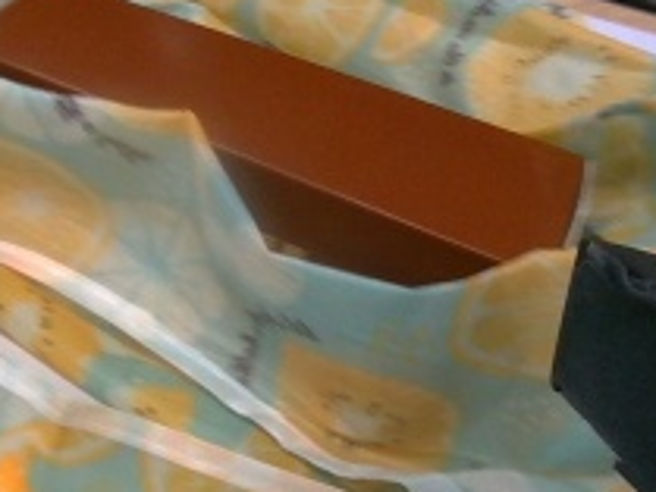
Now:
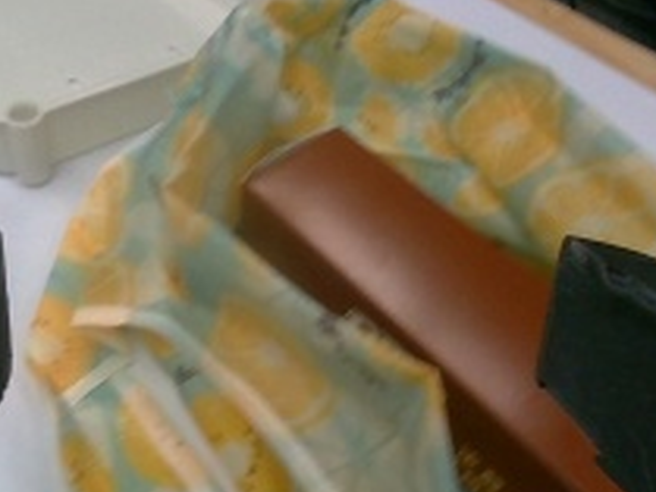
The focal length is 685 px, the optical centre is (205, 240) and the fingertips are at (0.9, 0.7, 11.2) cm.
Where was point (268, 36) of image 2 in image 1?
out of view
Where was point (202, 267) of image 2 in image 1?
out of view
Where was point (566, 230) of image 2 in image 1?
[294, 21]
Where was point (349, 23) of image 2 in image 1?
out of view
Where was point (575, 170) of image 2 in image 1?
out of view
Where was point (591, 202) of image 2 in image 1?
out of view
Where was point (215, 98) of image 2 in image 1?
out of view
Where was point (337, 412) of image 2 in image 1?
[118, 231]
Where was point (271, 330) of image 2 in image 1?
[21, 165]
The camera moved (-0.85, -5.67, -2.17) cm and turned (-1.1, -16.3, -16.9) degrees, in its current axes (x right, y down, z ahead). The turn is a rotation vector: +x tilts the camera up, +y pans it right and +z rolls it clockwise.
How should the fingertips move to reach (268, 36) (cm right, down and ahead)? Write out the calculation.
Match in image 1: out of view, so can't triangulate
Depth by eye ~ 25.4 cm
Right of the camera = (x - centre x) * depth / focal length = (268 - 205) * 25.4 / 685 = 2.3 cm
Down from the camera = (y - centre y) * depth / focal length = (36 - 240) * 25.4 / 685 = -7.6 cm
From the fingertips = (right, down, depth) - fingertips = (2.3, -7.6, 25.4) - (0.9, 0.7, 11.2) = (1.4, -8.3, 14.2) cm
If I closed now, would that point be between the fingertips? no
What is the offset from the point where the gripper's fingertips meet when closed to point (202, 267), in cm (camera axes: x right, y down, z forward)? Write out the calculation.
Match in image 1: out of view, so can't triangulate
Depth by eye ~ 21.3 cm
Right of the camera = (x - centre x) * depth / focal length = (202 - 205) * 21.3 / 685 = -0.1 cm
Down from the camera = (y - centre y) * depth / focal length = (267 - 240) * 21.3 / 685 = 0.8 cm
From the fingertips = (right, down, depth) - fingertips = (-0.1, 0.8, 21.3) - (0.9, 0.7, 11.2) = (-1.0, 0.1, 10.1) cm
If I closed now, would that point be between the fingertips? no
